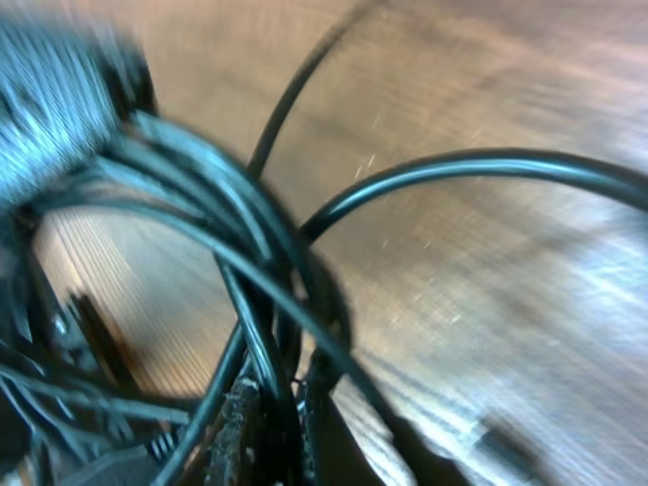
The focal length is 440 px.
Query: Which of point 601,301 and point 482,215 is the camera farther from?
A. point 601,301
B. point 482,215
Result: B. point 482,215
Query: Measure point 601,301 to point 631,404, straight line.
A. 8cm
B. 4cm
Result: B. 4cm
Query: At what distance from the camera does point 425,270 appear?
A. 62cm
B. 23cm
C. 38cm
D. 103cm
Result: B. 23cm
